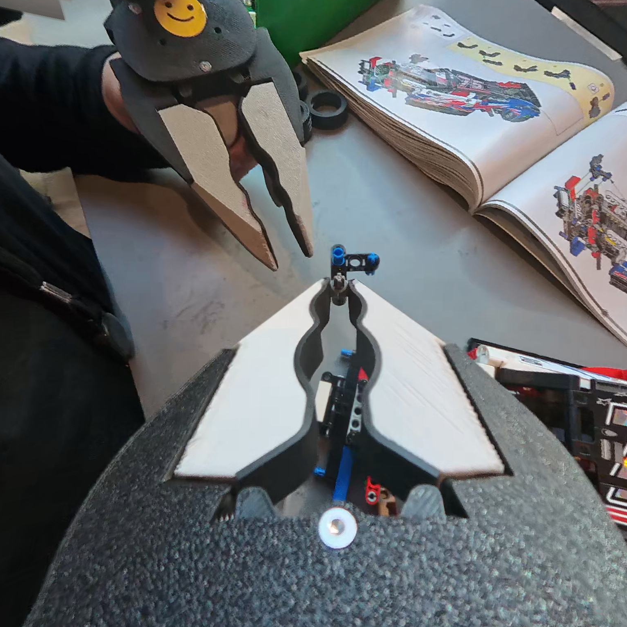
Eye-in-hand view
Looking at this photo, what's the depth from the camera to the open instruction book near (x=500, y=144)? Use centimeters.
About 26.6 cm.
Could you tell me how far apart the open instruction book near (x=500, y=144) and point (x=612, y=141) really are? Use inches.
3.8 in
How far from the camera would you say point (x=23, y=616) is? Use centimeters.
Estimated at 19.7 cm.
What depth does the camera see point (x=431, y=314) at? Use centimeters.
Depth: 25.1 cm.
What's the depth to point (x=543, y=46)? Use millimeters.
It's roughly 368 mm from the lens.
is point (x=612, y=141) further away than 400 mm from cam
nope
